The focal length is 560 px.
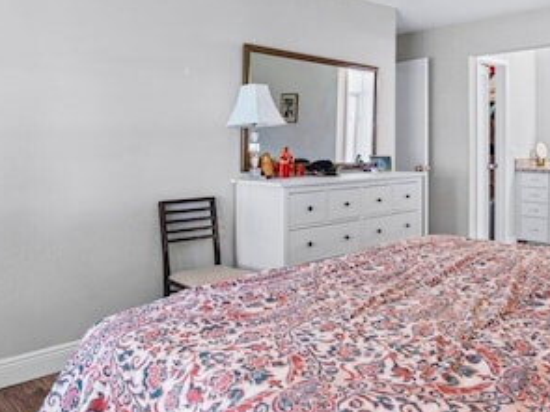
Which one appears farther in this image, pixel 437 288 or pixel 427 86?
pixel 427 86

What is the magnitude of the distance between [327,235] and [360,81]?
1.56 meters

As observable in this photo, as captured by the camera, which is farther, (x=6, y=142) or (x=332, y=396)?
(x=6, y=142)

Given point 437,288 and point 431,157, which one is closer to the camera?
point 437,288

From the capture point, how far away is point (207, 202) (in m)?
3.62

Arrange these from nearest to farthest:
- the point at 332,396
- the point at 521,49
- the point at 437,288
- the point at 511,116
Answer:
the point at 332,396, the point at 437,288, the point at 521,49, the point at 511,116

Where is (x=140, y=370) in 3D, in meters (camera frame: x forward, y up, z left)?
(1.40, -0.39, 0.32)

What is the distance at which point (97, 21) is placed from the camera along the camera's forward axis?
9.96ft

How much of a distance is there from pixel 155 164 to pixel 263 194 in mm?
706

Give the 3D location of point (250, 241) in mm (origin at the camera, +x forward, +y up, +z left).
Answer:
(3699, -221, 156)

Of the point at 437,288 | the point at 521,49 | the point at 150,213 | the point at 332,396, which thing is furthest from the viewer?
the point at 521,49

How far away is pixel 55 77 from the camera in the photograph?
291 cm

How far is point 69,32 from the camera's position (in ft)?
9.64

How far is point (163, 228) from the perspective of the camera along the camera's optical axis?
3.34m

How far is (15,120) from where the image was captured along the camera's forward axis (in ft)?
9.23

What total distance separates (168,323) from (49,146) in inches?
67.9

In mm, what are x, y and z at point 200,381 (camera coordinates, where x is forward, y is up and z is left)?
(1274, -381, 163)

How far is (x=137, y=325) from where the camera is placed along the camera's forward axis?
1611 mm

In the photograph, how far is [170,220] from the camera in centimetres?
343

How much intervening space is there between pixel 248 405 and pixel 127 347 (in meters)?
0.46

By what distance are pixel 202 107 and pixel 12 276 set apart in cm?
147

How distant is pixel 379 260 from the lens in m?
2.36

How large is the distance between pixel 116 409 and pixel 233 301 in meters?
0.53
